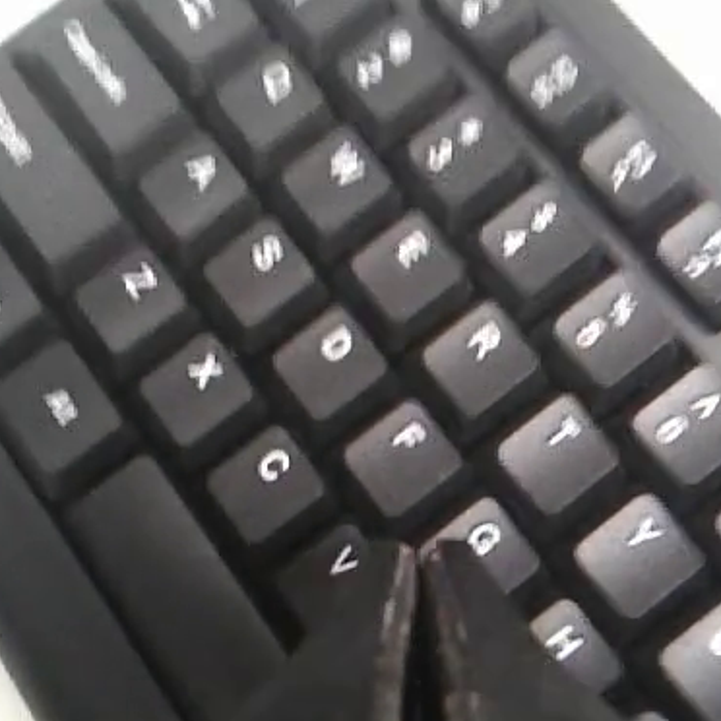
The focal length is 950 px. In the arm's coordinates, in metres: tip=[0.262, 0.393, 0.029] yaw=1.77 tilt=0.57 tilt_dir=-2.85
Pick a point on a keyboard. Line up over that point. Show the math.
Keyboard: at (260, 272)
Going straight down, the gripper lands at: (420, 652)
Offset right in the picture ~ -0.027 m
Offset up in the picture ~ 0.059 m
Picture right, in the arm's axes = (cos(yaw), sin(yaw)) = (cos(1.77), sin(1.77)) = (-0.198, 0.980)
Picture up, in the arm's axes = (-sin(yaw), cos(yaw)) = (-0.980, -0.198)
Move = offset right * picture right + offset up * picture up = -0.027 * (-0.198, 0.980) + 0.059 * (-0.980, -0.198) = (-0.052, -0.038) m
Target = tip + move = (0.262, 0.393) + (-0.052, -0.038) = (0.210, 0.355) m
Distance to move = sqrt((-0.052)**2 + (-0.038)**2) = 0.064 m
Lined up before the move (within 0.02 m)? 0.064 >= 0.02, so no
